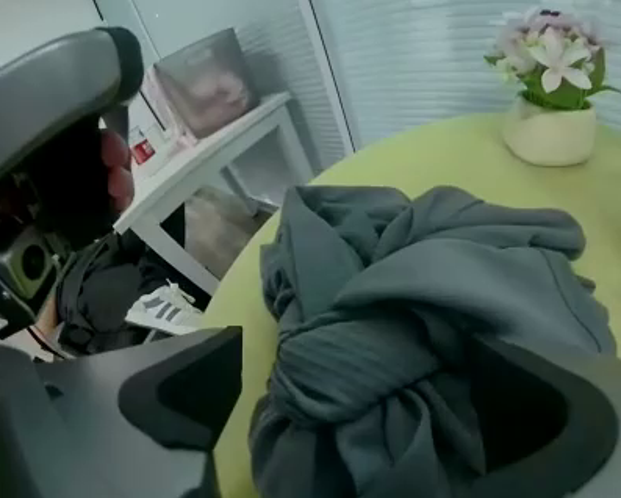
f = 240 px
Input: From this vantage point, how far off is the spot at (504, 90)? Use inches.
Output: ~12.1 inches.
Input: Depth check: is the spot at (161, 245) in front of the spot at (236, 163) from the camera's point of view? (yes/no)
Output: Yes.
Input: What distance is there between the spot at (219, 10) and the spot at (138, 191)? Use inches.
Output: ~24.0 inches.
Input: Distance of the spot at (138, 191) from the lens? Use inches.
Output: ~20.2 inches.
Input: Which one's further back, the spot at (227, 237) or the spot at (219, 10)?
Output: The spot at (227, 237).
Input: If I drew a straight line from the spot at (161, 245) to the spot at (504, 90), how long would it be? Use inches.
Output: ~32.7 inches.
